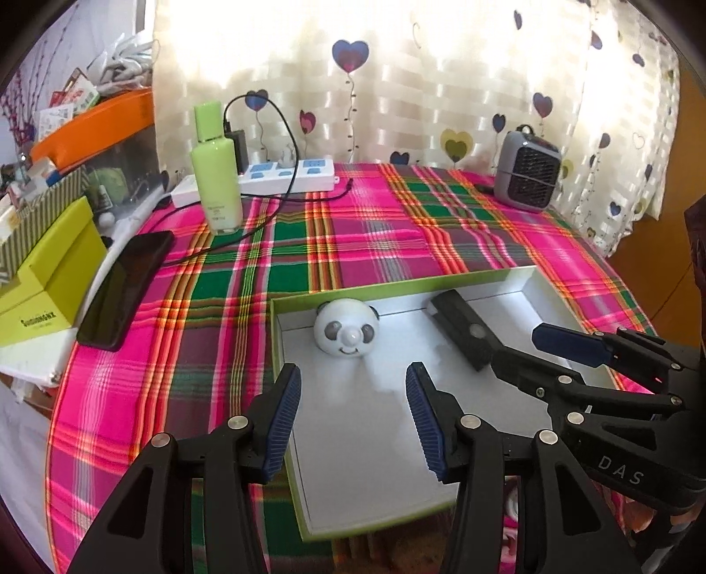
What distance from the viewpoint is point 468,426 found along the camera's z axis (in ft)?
0.237

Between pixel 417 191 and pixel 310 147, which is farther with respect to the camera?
pixel 310 147

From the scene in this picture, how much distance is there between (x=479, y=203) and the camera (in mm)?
380

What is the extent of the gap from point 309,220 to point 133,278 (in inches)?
8.32

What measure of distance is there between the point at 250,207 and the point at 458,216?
0.281 meters

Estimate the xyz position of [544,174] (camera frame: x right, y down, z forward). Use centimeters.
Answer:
(31.2, -20.4, 32.5)

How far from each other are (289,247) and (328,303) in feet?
0.375

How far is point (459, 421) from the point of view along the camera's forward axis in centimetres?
7.5

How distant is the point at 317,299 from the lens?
0.185m

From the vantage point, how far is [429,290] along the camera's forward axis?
0.205m

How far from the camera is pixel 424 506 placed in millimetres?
120

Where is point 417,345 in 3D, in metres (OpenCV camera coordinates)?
(0.049, 0.034, 0.197)

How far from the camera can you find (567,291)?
252 millimetres

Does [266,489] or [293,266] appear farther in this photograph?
[293,266]

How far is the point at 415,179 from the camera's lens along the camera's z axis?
0.419 m

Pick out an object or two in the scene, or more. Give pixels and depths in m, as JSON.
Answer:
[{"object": "small grey fan heater", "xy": [527, 172], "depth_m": 0.329}, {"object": "heart-patterned curtain", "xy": [397, 88], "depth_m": 0.375}, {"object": "plaid tabletop", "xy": [375, 230], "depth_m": 0.294}, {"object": "light green bottle", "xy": [216, 172], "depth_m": 0.233}, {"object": "dark phone", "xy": [125, 287], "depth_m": 0.208}, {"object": "shallow box lid", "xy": [486, 283], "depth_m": 0.216}]

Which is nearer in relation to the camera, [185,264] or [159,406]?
[159,406]

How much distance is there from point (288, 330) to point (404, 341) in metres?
0.088
